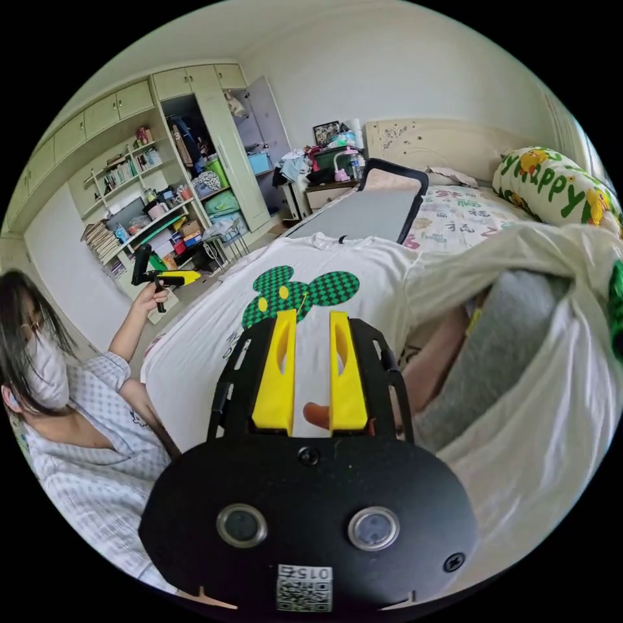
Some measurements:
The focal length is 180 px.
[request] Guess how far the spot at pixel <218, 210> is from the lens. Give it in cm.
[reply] That's 179.7 centimeters.
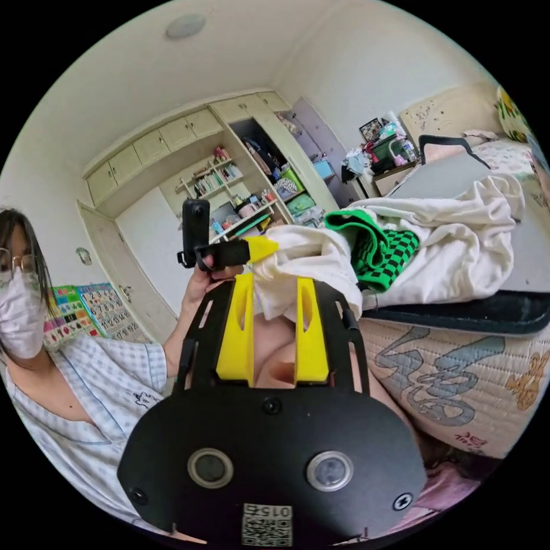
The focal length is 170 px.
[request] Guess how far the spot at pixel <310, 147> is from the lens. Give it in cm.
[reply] That's 236.2 centimeters.
